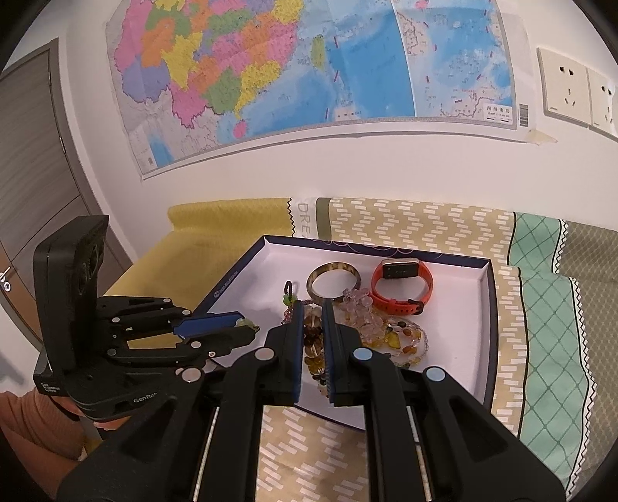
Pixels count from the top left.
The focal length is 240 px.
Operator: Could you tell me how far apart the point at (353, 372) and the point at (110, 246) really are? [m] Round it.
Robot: I get 1.60 meters.
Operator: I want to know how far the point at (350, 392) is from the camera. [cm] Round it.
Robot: I'd say 7 centimeters.
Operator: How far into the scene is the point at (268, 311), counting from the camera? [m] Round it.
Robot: Looks like 0.26 meters.
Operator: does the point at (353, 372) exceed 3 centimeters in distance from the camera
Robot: Yes
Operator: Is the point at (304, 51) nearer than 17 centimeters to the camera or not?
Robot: No
